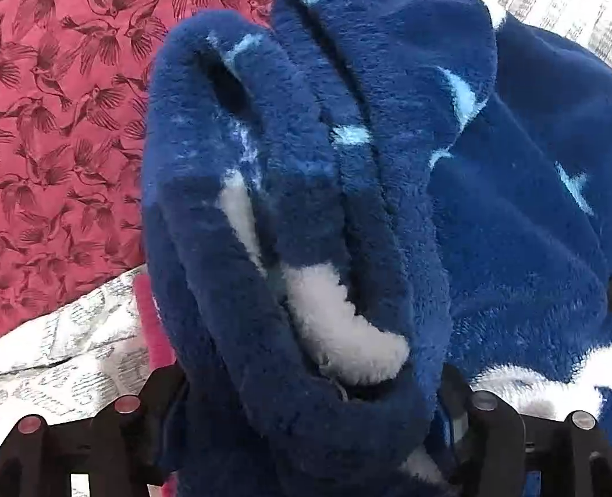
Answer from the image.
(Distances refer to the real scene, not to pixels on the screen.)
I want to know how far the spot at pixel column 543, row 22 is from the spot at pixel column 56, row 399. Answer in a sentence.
It comes to 37.4 cm.
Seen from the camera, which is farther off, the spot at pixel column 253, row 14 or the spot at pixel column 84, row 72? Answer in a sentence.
My answer is the spot at pixel column 253, row 14.
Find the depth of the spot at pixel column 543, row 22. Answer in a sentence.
It's roughly 17.2 cm from the lens.
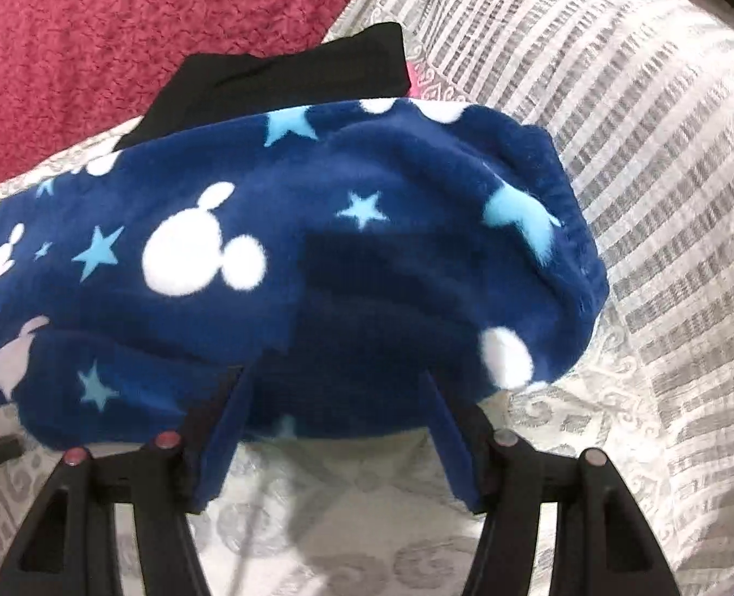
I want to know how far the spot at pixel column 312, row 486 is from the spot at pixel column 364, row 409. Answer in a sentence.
It comes to 4.3 cm.
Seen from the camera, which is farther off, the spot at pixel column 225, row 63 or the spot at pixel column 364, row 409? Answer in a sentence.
My answer is the spot at pixel column 225, row 63.
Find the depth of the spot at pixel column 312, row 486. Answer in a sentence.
It's roughly 13.0 cm from the lens.
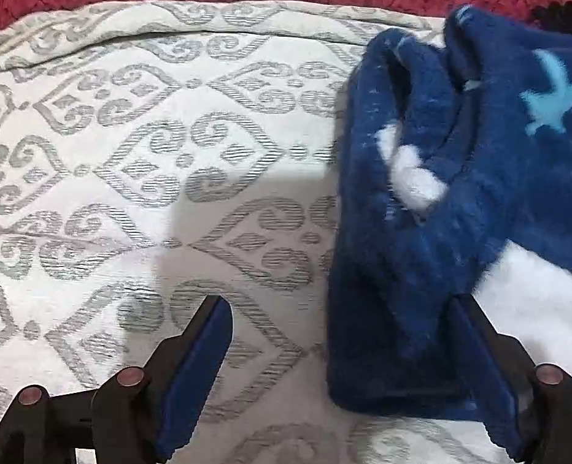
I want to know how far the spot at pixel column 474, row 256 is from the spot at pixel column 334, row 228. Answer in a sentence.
It comes to 9.3 cm.
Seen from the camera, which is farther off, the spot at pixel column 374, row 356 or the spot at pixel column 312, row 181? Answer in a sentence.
My answer is the spot at pixel column 312, row 181.
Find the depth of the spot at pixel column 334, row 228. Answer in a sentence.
It's roughly 19.5 cm from the lens.
